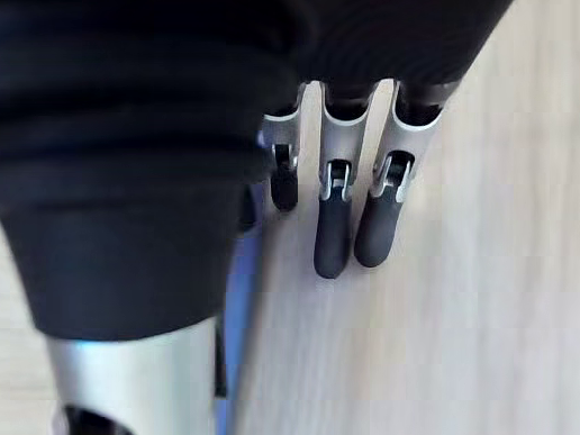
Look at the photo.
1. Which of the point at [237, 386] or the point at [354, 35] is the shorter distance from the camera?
the point at [354, 35]
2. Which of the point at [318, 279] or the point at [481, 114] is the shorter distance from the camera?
the point at [481, 114]
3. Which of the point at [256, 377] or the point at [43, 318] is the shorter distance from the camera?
the point at [43, 318]
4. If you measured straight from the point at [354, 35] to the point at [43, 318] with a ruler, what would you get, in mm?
85 millimeters
